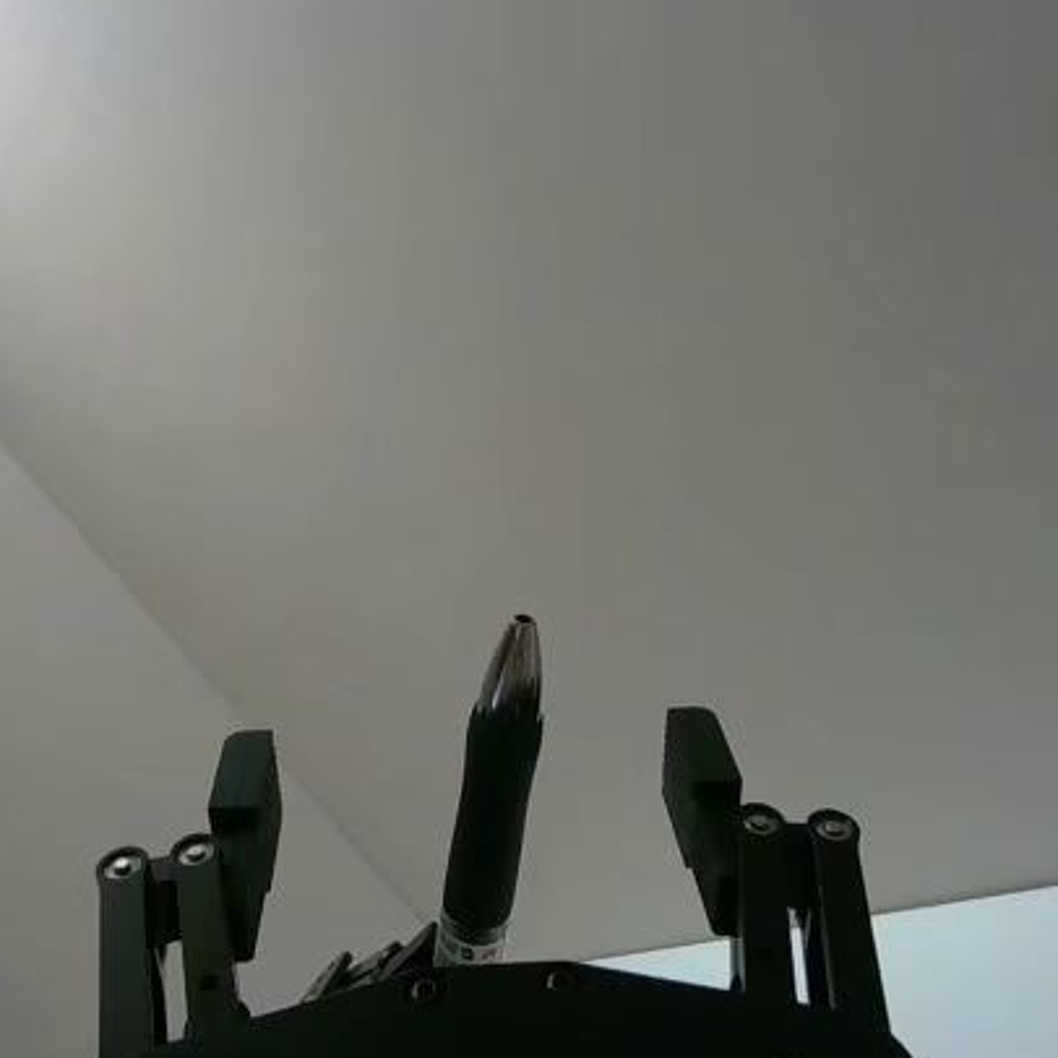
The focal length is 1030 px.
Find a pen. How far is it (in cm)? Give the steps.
Location: (496, 772)
Edge pixels: (461, 785), (530, 798)
Apparent span = sqrt((530 - 461)^2 + (798 - 785)^2) = 70 px
True span: about 1.1 cm
Distance = focal length * true span / apparent span = 1030 * 1.1 / 70 = 16.2 cm
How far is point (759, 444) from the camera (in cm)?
41.3
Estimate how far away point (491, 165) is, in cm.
41.7
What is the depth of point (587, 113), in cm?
37.8
